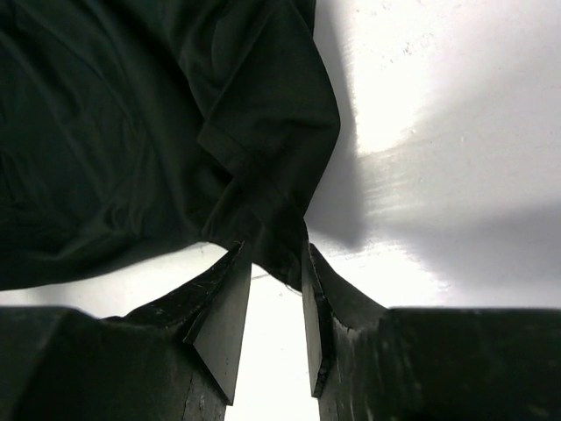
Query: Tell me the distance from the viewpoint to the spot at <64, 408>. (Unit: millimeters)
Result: ~33 millimeters.
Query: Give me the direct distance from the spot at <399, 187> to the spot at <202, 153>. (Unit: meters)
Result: ~0.125 meters.
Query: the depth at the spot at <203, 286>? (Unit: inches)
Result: ~3.7 inches.
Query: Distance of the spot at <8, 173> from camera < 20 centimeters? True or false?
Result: False.
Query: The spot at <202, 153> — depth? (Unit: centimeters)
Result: ~22.5 centimeters.
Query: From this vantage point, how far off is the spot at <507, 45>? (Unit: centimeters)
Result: ~14.3 centimeters.
